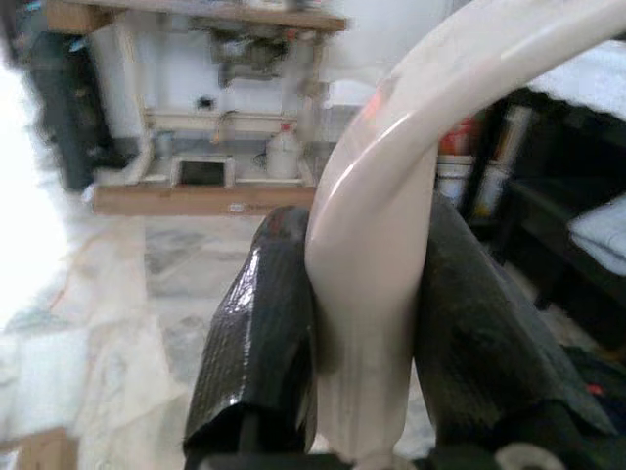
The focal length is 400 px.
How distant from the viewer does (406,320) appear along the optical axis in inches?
2.72

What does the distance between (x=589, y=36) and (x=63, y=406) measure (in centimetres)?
103.9

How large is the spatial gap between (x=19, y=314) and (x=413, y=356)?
123.5 centimetres

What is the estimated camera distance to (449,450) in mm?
90

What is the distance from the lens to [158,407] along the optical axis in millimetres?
846

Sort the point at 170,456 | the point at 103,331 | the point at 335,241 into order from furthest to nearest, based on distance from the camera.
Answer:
the point at 103,331 → the point at 170,456 → the point at 335,241

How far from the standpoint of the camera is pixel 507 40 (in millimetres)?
78

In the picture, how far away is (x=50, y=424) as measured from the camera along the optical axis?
0.799 meters

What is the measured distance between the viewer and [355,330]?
6.9cm

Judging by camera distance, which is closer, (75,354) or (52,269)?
(75,354)

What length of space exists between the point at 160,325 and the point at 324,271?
3.526ft

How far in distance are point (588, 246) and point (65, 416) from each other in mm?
1104

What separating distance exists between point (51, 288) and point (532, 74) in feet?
4.266

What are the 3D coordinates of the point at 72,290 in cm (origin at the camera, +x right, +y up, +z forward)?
(-67.4, -17.8, 110.8)

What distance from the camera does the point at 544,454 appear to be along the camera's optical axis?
7.5 centimetres

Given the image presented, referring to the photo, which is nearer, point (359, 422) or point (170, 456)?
point (359, 422)

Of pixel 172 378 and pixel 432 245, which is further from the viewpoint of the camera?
pixel 172 378

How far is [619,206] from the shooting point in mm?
708

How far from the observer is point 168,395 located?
34.28 inches

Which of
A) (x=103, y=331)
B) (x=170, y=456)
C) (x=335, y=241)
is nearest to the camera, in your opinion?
(x=335, y=241)

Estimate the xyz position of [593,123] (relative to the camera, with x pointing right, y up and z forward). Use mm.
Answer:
(608, 222, 853)

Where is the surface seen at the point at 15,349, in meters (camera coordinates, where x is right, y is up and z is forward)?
(-0.702, -0.289, 0.931)

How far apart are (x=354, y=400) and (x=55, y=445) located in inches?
36.54
